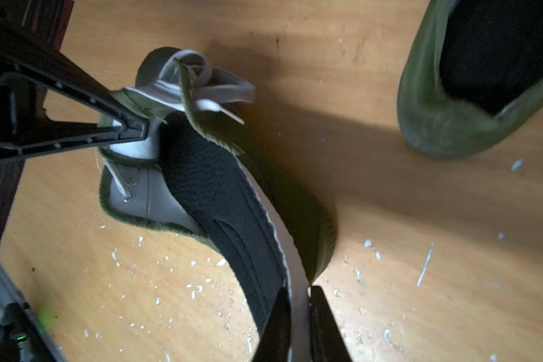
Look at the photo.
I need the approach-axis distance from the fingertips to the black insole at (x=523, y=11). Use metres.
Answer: 0.105 m
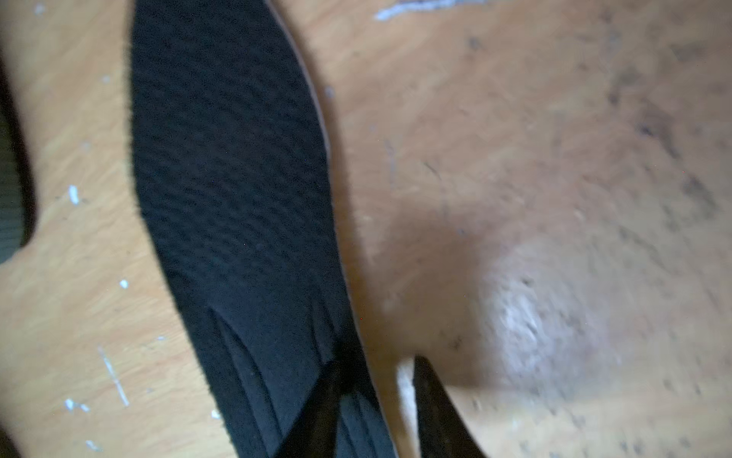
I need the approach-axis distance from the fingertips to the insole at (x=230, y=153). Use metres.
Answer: 0.032 m
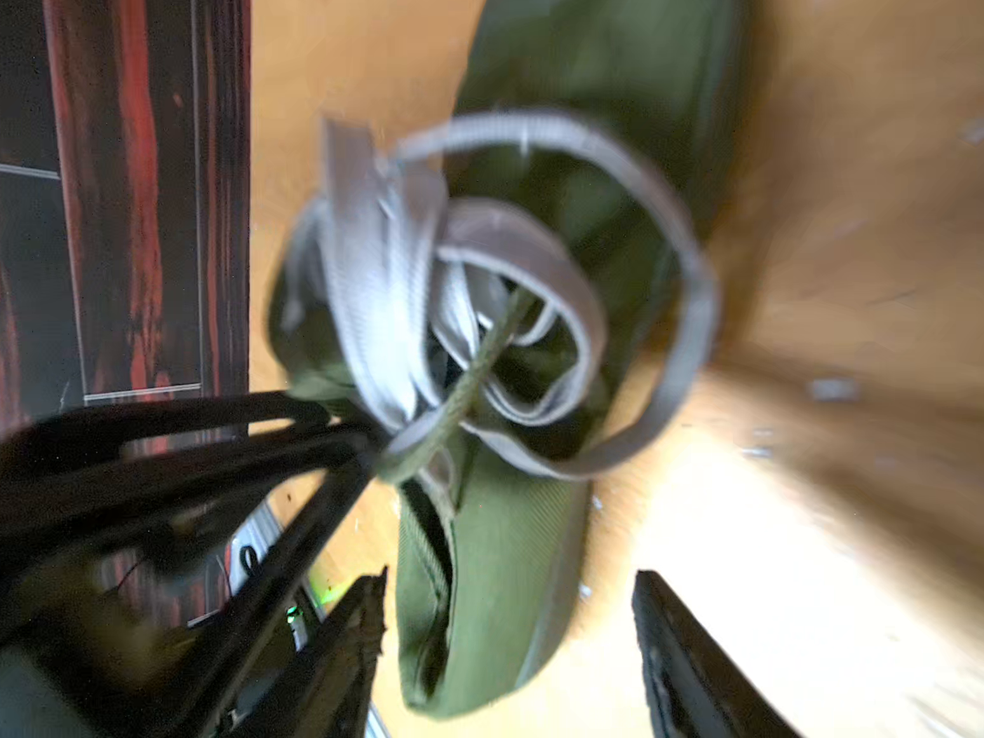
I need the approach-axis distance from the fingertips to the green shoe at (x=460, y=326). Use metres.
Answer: 0.028 m
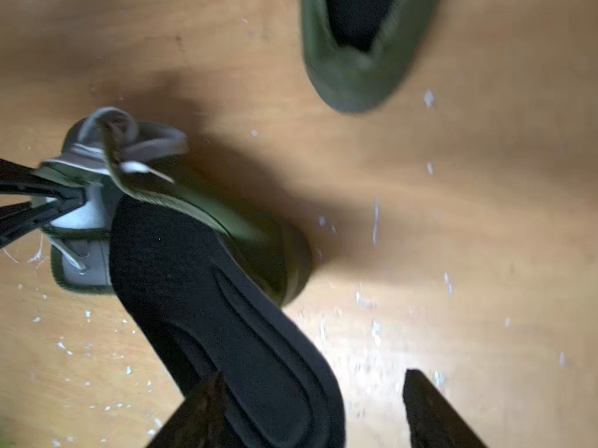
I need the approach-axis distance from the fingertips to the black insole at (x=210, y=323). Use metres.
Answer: 0.066 m
